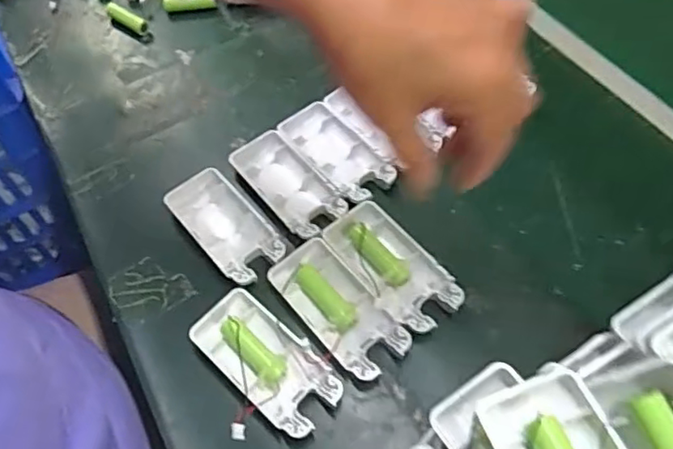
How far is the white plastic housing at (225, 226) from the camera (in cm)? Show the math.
Edges: (176, 186), (256, 280)
True span ≈ 8.6 cm
Span in the image = √((256 − 176)² + (280 − 186)²) = 123 px
Focal length ≈ 590 px
Distance from the camera = focal length × true span ÷ span in the image = 590 × 8.6 ÷ 123 = 41.3 cm
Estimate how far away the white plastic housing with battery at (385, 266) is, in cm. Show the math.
Edges: (332, 222), (436, 326)
True span ≈ 9.6 cm
Span in the image = √((436 − 332)² + (326 − 222)²) = 147 px
Distance from the camera = focal length × true span ÷ span in the image = 590 × 9.6 ÷ 147 = 38.5 cm
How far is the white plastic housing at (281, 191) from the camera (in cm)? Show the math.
Edges: (241, 146), (319, 231)
True span ≈ 8.4 cm
Span in the image = √((319 − 241)² + (231 − 146)²) = 115 px
Distance from the camera = focal length × true span ÷ span in the image = 590 × 8.4 ÷ 115 = 43.1 cm
